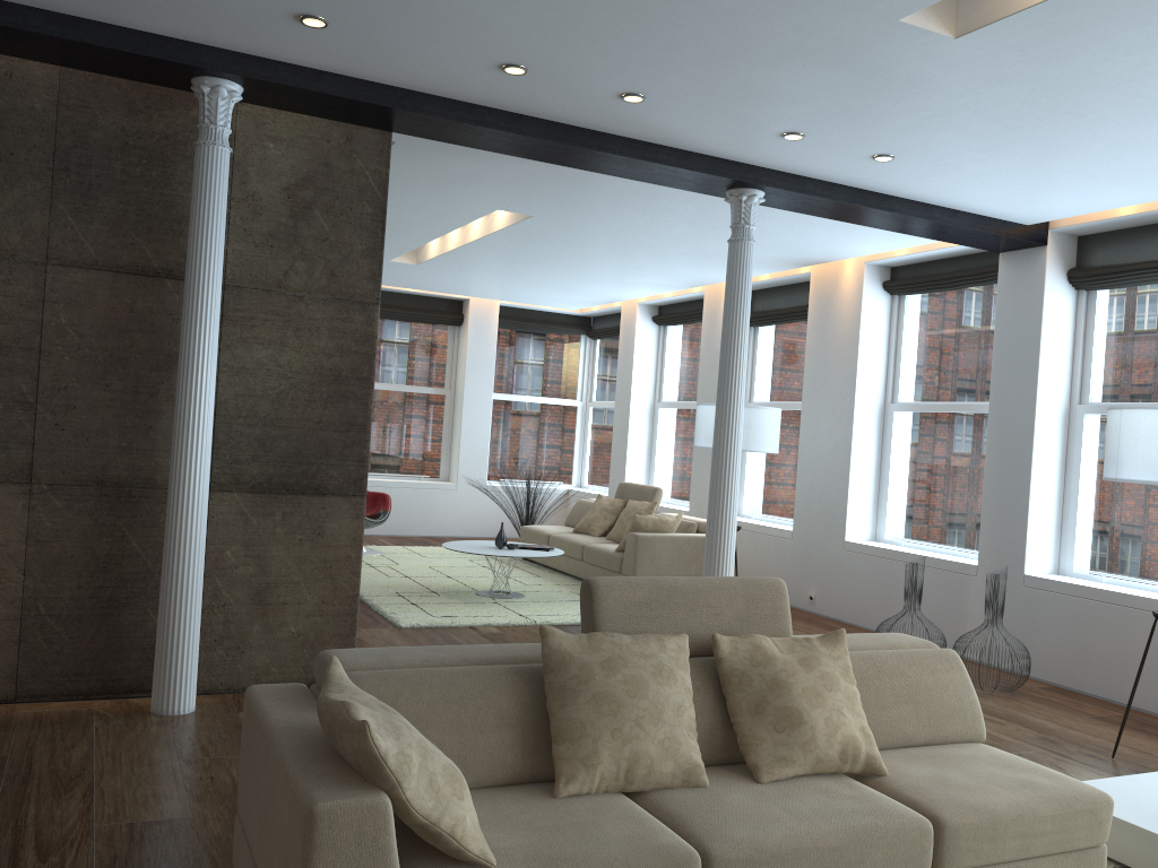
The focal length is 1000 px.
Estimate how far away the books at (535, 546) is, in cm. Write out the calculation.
Endpoints: (514, 545), (553, 547)
Real size ≈ 32.9 cm
Apparent size = √((553 - 514)² + (547 - 545)²) = 39 px
Depth = focal length · real size / apparent size = 1000 · 32.9 / 39 = 843.6 cm
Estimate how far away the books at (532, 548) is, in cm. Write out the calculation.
Endpoints: (516, 545), (551, 549)
Real size ≈ 29.8 cm
Apparent size = √((551 - 516)² + (549 - 545)²) = 35 px
Depth = focal length · real size / apparent size = 1000 · 29.8 / 35 = 851.4 cm
